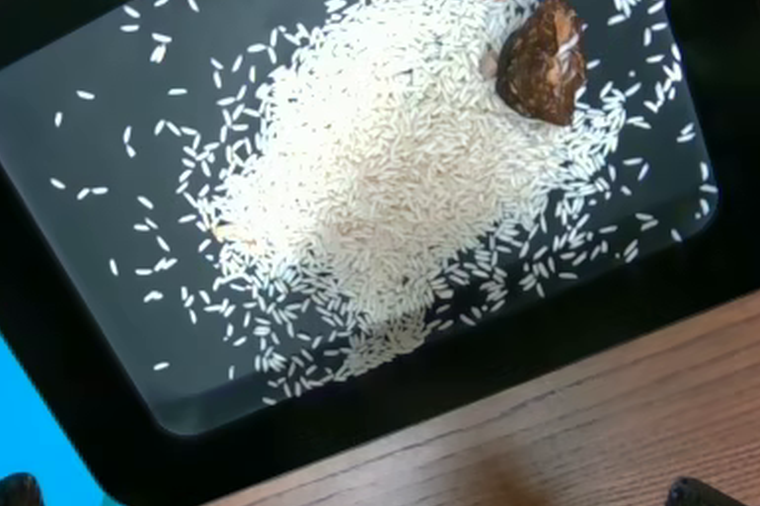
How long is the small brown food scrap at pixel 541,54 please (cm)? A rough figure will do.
4 centimetres.
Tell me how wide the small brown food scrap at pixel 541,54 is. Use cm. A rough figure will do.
3 centimetres.
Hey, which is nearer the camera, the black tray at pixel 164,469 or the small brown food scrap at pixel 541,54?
The small brown food scrap.
